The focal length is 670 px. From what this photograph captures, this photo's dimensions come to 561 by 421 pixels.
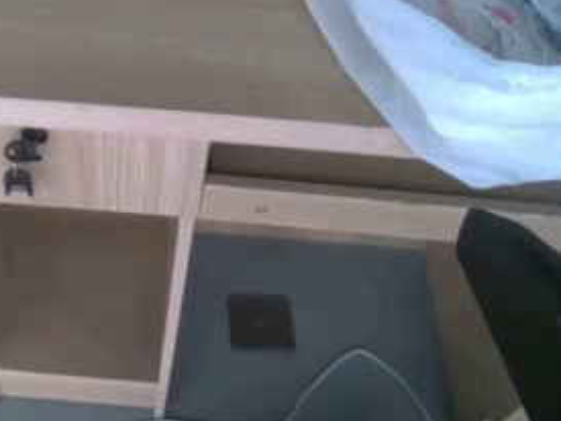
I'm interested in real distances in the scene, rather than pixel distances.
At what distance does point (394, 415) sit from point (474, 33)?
71.3 cm

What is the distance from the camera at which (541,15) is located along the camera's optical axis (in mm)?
615

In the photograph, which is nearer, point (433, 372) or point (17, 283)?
point (17, 283)

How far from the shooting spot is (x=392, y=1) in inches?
19.33

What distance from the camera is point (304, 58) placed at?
556 millimetres

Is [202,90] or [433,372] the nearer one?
[202,90]

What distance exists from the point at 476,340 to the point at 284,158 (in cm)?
67.3

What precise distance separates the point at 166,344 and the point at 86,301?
0.753 ft

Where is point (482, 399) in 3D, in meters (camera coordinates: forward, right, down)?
(1.085, 0.300, 0.291)

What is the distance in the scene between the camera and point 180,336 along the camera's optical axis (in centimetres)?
114.6

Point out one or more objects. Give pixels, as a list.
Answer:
- white plastic shopping bag [480, 39]

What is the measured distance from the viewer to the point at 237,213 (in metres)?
0.61

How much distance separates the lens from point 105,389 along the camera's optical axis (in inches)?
38.49

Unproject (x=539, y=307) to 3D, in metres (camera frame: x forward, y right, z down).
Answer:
(0.116, 0.040, 0.016)

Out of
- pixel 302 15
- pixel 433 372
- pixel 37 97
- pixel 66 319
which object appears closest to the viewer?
pixel 37 97

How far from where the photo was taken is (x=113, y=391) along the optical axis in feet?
3.21

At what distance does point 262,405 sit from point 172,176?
638 millimetres

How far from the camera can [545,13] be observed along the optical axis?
2.013 feet
